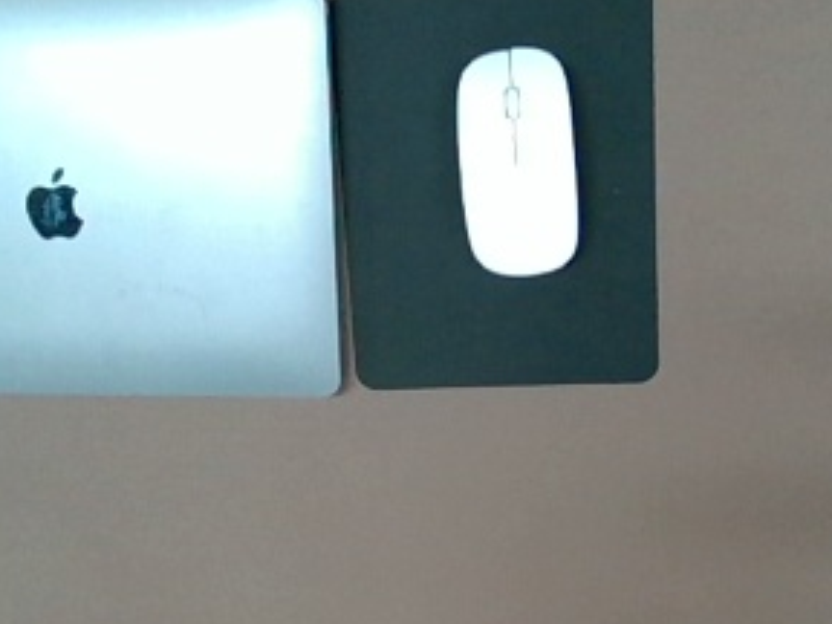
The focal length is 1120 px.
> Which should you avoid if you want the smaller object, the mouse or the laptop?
The laptop.
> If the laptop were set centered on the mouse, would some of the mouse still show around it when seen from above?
No.
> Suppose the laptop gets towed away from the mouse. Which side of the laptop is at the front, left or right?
Left.
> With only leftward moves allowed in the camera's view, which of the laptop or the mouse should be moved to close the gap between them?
The mouse.
